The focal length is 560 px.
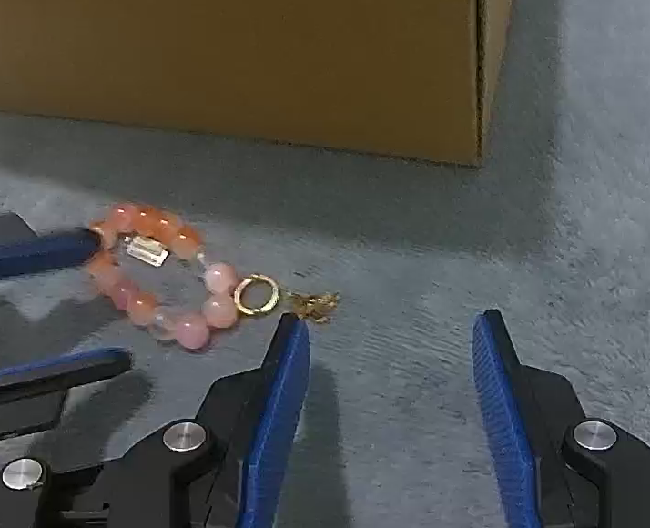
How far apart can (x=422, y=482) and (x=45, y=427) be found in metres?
0.094

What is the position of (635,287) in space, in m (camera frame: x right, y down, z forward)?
(0.082, 0.008, 0.133)

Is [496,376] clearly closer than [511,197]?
Yes

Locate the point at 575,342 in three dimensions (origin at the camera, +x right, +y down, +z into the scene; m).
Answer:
(0.062, 0.021, 0.130)

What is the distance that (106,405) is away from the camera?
5.99 inches

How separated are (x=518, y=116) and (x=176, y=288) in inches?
4.71

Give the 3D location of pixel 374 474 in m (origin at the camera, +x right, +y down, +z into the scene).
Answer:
(0.011, 0.051, 0.127)

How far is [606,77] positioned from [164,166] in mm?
157

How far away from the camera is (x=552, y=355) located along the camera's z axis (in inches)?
5.12

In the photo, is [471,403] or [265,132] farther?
[265,132]

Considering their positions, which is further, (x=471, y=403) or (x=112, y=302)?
(x=112, y=302)

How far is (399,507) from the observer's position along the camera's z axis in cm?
12.2

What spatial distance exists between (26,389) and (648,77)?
8.40 inches

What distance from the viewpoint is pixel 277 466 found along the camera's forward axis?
0.289 ft

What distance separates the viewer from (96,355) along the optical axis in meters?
0.135

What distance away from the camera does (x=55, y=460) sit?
14.7cm

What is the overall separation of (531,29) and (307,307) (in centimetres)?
13.0

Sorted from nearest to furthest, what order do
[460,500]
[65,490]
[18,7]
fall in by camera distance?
[65,490], [460,500], [18,7]

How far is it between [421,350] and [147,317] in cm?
7.9

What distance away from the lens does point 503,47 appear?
0.171 m

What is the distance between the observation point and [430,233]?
0.154 m

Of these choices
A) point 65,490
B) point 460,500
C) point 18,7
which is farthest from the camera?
point 18,7

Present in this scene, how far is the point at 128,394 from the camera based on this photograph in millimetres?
152
